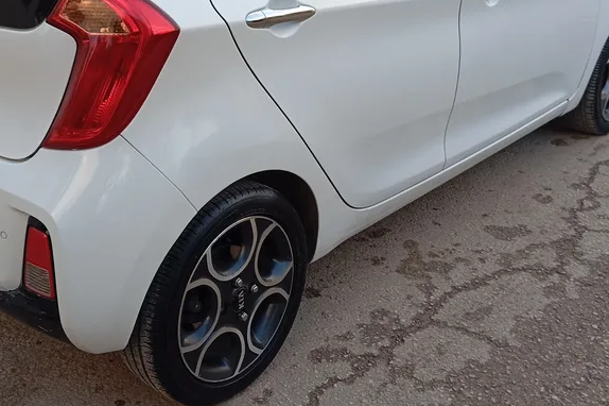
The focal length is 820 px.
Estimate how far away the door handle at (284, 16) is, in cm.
183.2
